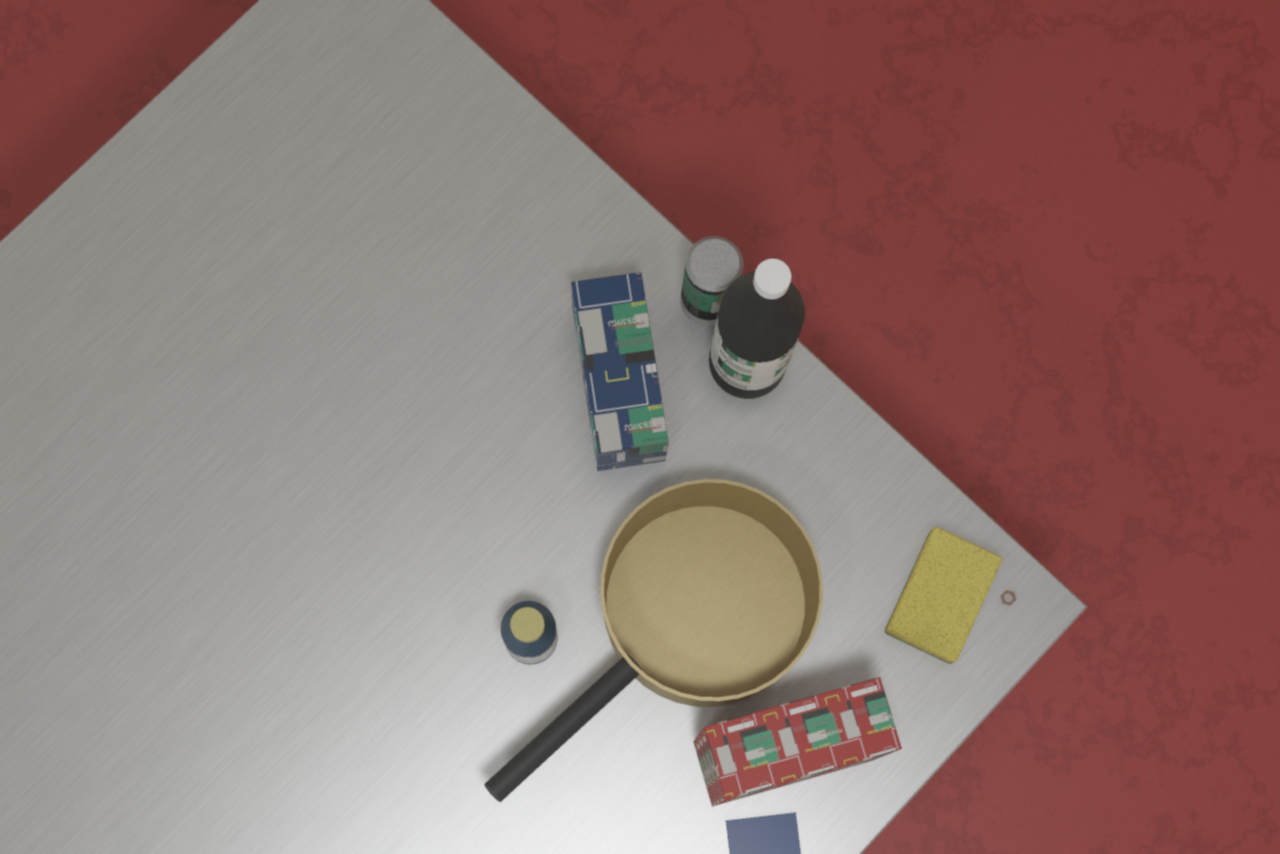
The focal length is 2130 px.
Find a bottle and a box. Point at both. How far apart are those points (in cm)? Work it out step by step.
Bottle: at (756, 331), depth ≈ 185.7 cm
Box: at (619, 371), depth ≈ 197.1 cm
Difference across the image ≈ 12.5 cm
Depth difference = 197.1 - 185.7 = 11.4 cm
Distance = √(difference across the image² + depth difference²) = √(12.5² + 11.4²) = 16.9 cm
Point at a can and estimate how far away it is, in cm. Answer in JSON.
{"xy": [708, 277], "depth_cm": 194.8}
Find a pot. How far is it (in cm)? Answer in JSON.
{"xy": [694, 607], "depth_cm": 201.7}
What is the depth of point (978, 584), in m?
2.004
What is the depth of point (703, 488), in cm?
195.5
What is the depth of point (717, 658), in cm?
200.7
